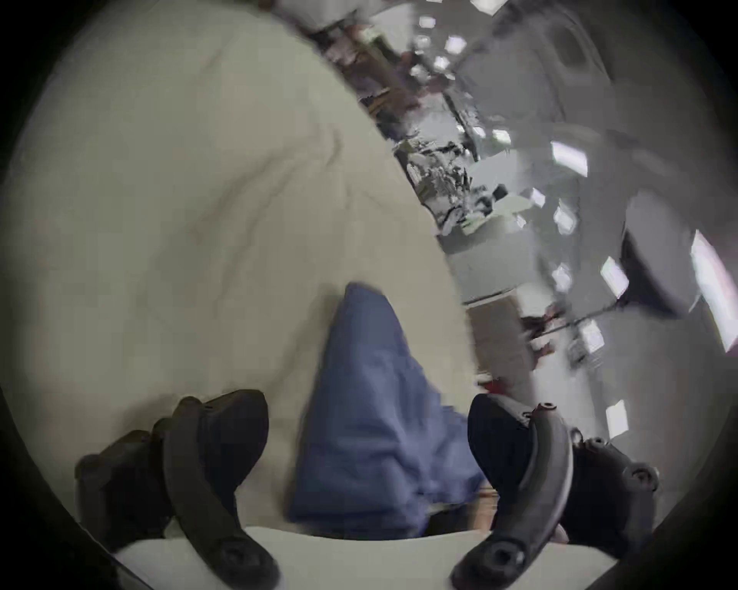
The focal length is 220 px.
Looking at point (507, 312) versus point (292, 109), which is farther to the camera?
point (507, 312)

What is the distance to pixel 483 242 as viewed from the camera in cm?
303.5

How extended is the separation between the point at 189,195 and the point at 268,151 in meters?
0.092

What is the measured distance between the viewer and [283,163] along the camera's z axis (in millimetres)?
158

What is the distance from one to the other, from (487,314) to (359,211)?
1.349 meters

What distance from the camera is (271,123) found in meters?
0.155

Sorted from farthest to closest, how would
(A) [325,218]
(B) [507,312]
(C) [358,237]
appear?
(B) [507,312]
(C) [358,237]
(A) [325,218]

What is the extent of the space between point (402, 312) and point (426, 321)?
131 mm

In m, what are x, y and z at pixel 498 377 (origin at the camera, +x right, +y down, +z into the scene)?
(0.703, 0.445, 1.008)

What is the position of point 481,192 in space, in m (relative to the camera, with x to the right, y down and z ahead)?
(1.591, -1.472, 2.626)

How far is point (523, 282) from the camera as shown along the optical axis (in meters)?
3.154

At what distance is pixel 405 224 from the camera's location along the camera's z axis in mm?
500

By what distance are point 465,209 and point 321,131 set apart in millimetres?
2934

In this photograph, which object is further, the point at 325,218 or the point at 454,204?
the point at 454,204

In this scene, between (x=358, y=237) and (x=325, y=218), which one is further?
(x=358, y=237)

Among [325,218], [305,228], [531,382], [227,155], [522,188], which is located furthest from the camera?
[522,188]

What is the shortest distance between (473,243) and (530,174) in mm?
3797

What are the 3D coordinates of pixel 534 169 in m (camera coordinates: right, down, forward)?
(4.437, -3.397, 4.124)

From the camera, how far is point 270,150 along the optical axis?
0.147 metres

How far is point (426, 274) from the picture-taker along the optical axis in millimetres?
544

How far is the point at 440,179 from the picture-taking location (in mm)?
3418

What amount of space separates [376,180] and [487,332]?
120.3 centimetres

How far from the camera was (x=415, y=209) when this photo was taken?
74.2 cm
